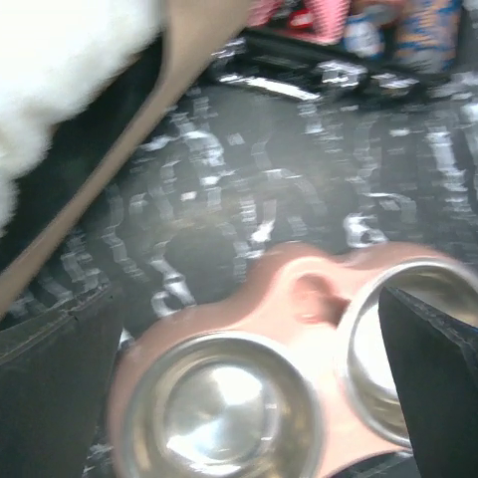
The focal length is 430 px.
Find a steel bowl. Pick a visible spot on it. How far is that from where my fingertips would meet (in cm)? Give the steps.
Where the fingertips would meet: at (250, 294), depth ≈ 14.9 cm
Steel bowl: at (222, 417), depth ≈ 32.8 cm
Ahead = object depth - fingertip depth = 32.8 - 14.9 = 17.9 cm
Right of the fingertips ≈ -2.4 cm
Down from the fingertips ≈ 11.5 cm
Straight-line distance = √(ahead² + right² + down²) = √(17.9² + (-2.4)² + 11.5²) = 21.4 cm
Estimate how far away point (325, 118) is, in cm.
37.5
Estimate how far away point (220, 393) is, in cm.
32.7
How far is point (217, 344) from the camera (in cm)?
29.0
